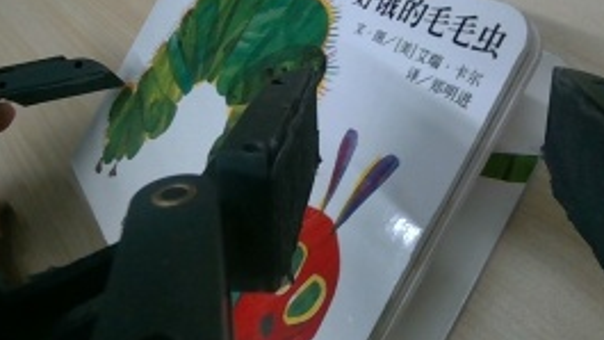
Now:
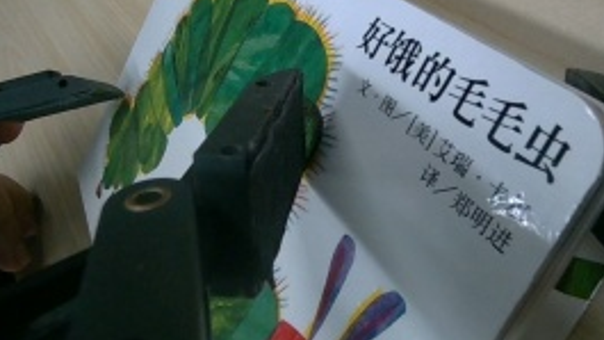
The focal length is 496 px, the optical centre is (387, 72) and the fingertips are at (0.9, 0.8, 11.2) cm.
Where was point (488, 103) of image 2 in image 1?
[452, 20]
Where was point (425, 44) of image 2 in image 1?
out of view
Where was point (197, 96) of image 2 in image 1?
[206, 67]
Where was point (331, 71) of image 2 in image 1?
[332, 23]
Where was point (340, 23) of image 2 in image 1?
out of view
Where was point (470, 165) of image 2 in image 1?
[441, 61]
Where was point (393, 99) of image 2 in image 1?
[383, 31]
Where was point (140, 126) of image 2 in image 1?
[145, 104]
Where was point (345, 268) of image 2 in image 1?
[350, 151]
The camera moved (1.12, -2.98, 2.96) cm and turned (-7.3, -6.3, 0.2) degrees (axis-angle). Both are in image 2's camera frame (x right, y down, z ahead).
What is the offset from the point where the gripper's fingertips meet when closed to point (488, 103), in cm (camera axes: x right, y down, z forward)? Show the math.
Match in image 1: (452, 20)
Lens distortion: small
Without the rotation = (452, 20) rotated by (7.3, 6.3, -0.2) degrees = (510, -47)
Disparity in y = -47 - 103 = -150 px
Pixels from centre = -47 - 72 = -119 px
Depth = (focal length * move down - pixels from centre * move ahead) / disparity = (496 * (-2.98) - (-119) * 2.96) / (-150) = (-1478.08 - (-352.24)) / (-150) = -1125.84 / (-150) = 7.5 cm
Right of the camera = (x - centre x) * depth / focal length = (488 - 387) * 7.5 / 496 = 1.5 cm
Down from the camera = (y - centre y) * depth / focal length = (103 - 72) * 7.5 / 496 = 0.5 cm
From the fingertips = (right, down, depth) - fingertips = (1.5, 0.5, 7.5) - (0.9, 0.8, 11.2) = (0.6, -0.3, -3.7) cm
Between the fingers? maybe
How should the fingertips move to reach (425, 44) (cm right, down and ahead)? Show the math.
Match in image 1: out of view, so can't triangulate
Depth by eye ≈ 9.0 cm
Right of the camera = (x - centre x) * depth / focal length = (425 - 387) * 9.0 / 496 = 0.7 cm
Down from the camera = (y - centre y) * depth / focal length = (44 - 72) * 9.0 / 496 = -0.5 cm
From the fingertips = (right, down, depth) - fingertips = (0.7, -0.5, 9.0) - (0.9, 0.8, 11.2) = (-0.2, -1.3, -2.2) cm
Between the fingers? no
